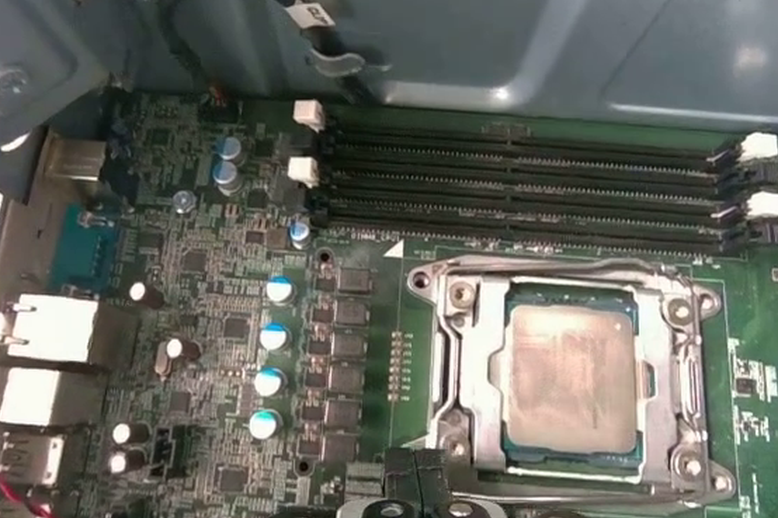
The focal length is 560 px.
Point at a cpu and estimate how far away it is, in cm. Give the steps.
Pixel: (570, 371)
Edge pixels: (563, 305), (563, 452)
Span in the image = 452 - 305 = 147 px
Physical span ~ 4.4 cm
Distance = focal length * physical span / span in the image = 560 * 4.4 / 147 = 16.8 cm
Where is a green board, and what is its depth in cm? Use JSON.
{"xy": [214, 323], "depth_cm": 17.9}
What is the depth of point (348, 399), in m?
0.17
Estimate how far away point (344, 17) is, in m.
0.16
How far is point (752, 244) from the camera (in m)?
0.18
